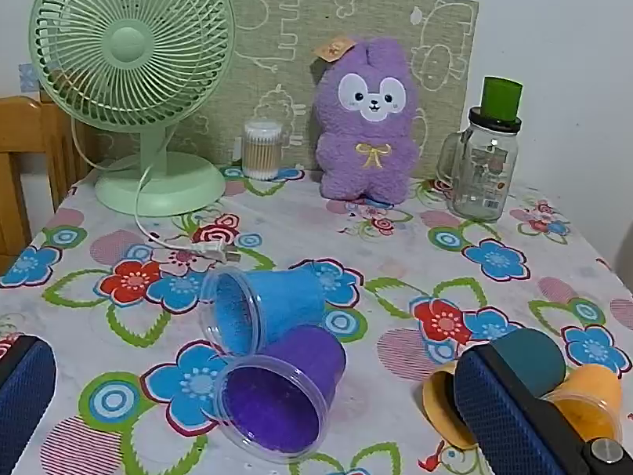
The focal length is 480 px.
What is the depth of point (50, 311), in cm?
40.6
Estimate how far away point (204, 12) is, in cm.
46.2
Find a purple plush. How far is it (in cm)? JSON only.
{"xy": [366, 95], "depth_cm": 60.7}
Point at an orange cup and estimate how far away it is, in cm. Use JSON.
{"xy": [588, 396], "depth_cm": 23.3}
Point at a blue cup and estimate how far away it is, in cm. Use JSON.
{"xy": [266, 293], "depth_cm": 35.1}
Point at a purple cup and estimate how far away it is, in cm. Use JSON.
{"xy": [275, 396], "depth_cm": 31.6}
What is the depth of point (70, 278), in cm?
45.6
